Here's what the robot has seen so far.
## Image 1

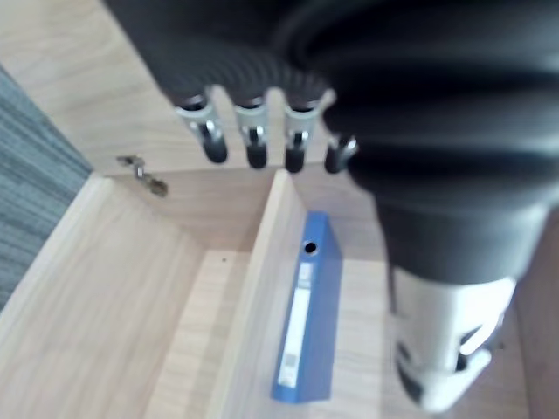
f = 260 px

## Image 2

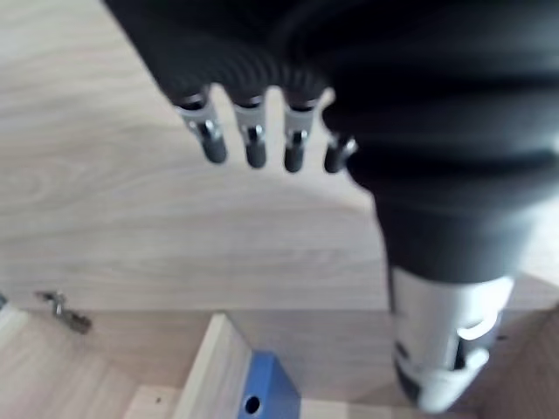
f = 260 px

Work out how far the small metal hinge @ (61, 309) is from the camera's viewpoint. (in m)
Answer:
0.415 m.
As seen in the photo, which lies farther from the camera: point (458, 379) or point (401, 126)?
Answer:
Point (458, 379).
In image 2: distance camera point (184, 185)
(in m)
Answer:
0.245 m.
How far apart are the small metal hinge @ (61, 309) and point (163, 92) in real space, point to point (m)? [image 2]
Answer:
0.489 m.
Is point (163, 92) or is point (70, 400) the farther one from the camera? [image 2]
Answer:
Point (70, 400).
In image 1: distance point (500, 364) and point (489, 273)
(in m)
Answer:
0.597 m.
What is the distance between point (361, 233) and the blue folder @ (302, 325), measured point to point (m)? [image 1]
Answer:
0.209 m.
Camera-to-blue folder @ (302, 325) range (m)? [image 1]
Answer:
0.402 m.
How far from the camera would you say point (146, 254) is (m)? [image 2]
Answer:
0.305 m.
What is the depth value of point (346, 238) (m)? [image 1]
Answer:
0.541 m.
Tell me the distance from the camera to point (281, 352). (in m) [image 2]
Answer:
0.402 m.
